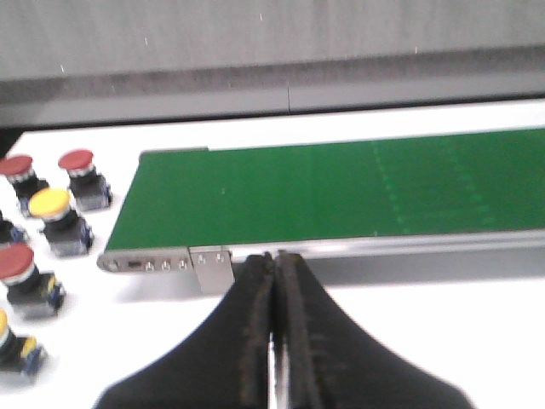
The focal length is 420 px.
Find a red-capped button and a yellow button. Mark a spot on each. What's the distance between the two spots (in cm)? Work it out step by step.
Red-capped button: at (77, 159), depth ~ 46.4 cm
Yellow button: at (48, 202), depth ~ 40.8 cm
Difference across the image ~ 4.5 cm
Depth difference = 46.4 - 40.8 = 5.6 cm
Total distance = sqrt(difference across the image**2 + depth difference**2) = sqrt(4.5**2 + 5.6**2) = 7.2 cm
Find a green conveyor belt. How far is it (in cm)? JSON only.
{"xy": [478, 182], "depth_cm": 38.9}
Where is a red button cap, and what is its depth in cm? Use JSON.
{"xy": [18, 256], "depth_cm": 35.9}
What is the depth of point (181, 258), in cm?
34.3
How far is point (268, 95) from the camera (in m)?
0.615
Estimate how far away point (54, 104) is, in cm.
59.2
